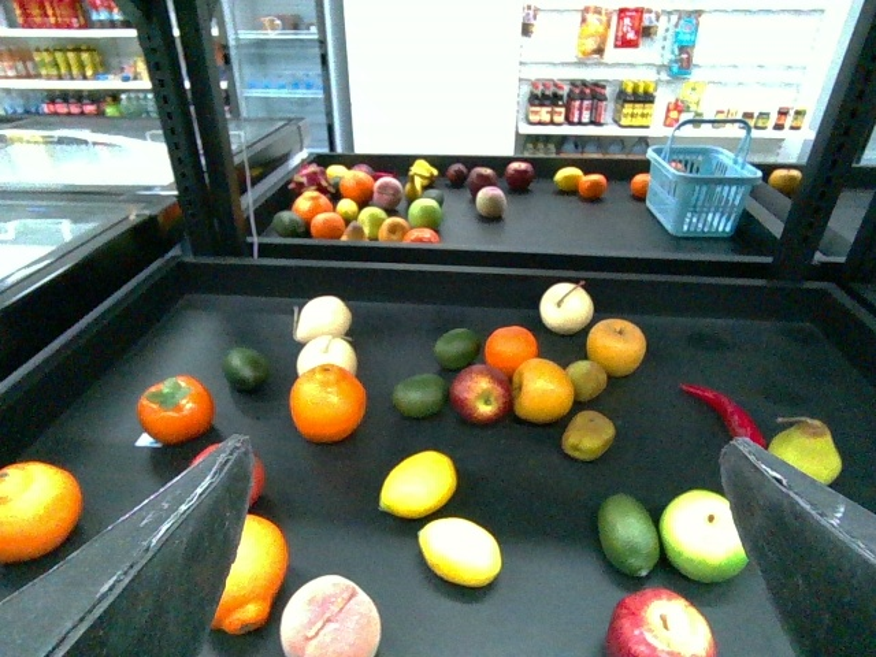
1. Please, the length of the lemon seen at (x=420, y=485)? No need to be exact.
approximately 91 millimeters
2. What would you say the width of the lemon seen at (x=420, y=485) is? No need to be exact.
approximately 62 millimeters
